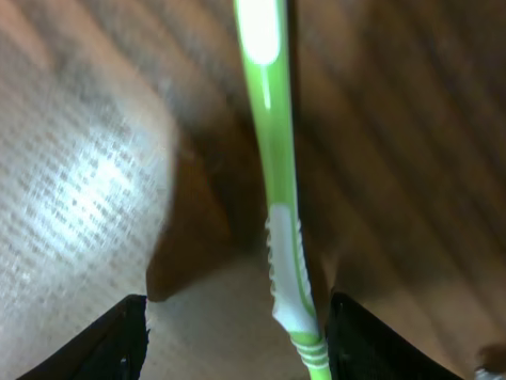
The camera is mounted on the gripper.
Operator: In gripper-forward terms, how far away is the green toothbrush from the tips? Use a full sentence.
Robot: The remaining forward travel before the fingers are even with the green toothbrush is 1.0 centimetres.
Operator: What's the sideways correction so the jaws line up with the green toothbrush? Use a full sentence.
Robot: The side-to-side move that centers the gripper on the green toothbrush is 1.3 centimetres to the right.
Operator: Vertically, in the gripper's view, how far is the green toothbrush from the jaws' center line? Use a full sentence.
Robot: To line the gripper up with the green toothbrush in its own frame, it must move 4.4 centimetres up.
